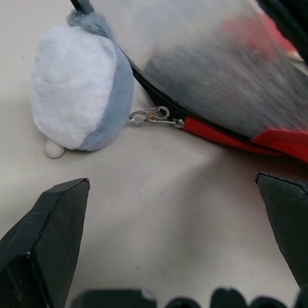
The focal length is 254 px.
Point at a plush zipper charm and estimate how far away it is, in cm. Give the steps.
Location: (80, 89)
Edges: (56, 26), (102, 147)
Size in pixels = sqrt((102 - 56)^2 + (147 - 26)^2) = 129 px
Physical size ≈ 7.7 cm
Depth = focal length * physical size / size in pixels = 254 * 7.7 / 129 = 15.2 cm
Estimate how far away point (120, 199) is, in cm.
15.5
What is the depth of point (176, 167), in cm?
17.7
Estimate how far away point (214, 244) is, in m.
0.144
